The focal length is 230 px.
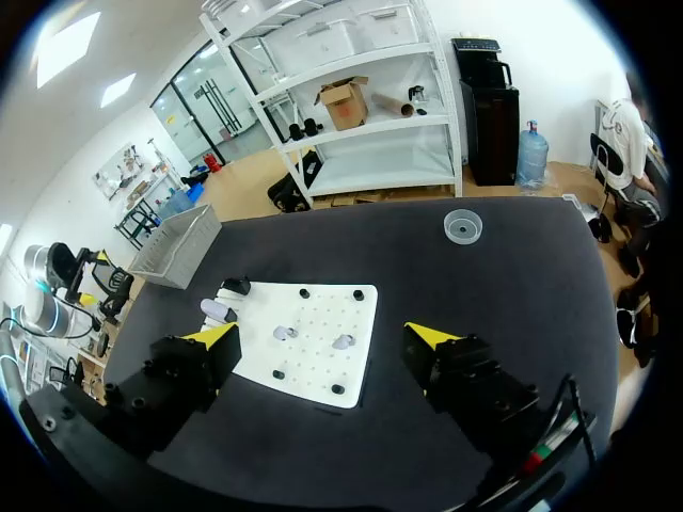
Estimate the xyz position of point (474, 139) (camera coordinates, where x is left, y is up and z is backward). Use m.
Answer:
(-0.976, 0.735, -1.147)

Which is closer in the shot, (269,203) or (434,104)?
(434,104)

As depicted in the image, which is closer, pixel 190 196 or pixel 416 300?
pixel 416 300

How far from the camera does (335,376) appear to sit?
229 mm

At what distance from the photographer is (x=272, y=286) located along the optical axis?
1.168ft

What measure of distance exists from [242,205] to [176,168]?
290.8 centimetres

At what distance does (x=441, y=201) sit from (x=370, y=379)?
0.301 metres

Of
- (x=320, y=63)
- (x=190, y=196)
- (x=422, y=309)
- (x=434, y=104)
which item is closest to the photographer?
(x=422, y=309)

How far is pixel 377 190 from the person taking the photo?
1595mm

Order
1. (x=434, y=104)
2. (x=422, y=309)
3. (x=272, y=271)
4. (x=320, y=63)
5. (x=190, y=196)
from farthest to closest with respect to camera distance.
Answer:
(x=190, y=196), (x=320, y=63), (x=434, y=104), (x=272, y=271), (x=422, y=309)

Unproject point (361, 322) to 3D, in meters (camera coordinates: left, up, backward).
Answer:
(-0.040, -0.090, -0.263)

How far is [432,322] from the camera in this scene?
0.766 ft

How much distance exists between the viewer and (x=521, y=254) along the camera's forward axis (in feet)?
0.750

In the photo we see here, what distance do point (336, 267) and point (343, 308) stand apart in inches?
2.99

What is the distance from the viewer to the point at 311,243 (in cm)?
39.9

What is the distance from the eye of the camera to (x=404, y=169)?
144.6 centimetres

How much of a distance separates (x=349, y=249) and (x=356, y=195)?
1343 millimetres

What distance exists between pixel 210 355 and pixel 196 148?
5.010 meters

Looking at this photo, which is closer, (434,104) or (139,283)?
(434,104)

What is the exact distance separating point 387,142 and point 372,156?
0.594 ft

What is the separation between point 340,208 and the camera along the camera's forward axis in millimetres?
433

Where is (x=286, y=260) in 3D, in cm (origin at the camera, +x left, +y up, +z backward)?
(7.4, -2.1, -39.4)

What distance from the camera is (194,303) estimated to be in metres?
0.417
